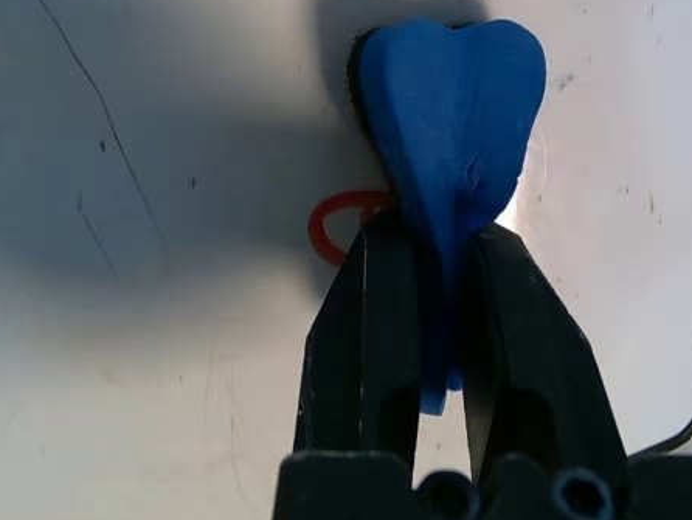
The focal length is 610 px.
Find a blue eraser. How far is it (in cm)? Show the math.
Position in the image: (452, 97)
Edge pixels: (451, 28), (451, 377)
Size in the image = 377 - 28 = 349 px
Physical size ≈ 6.2 cm
Distance = focal length × physical size / size in the image = 610 × 6.2 / 349 = 10.8 cm
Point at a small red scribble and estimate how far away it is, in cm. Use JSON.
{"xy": [335, 204], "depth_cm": 13.2}
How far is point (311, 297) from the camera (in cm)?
13.4
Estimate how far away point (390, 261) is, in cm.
9.7
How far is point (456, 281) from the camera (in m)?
0.11
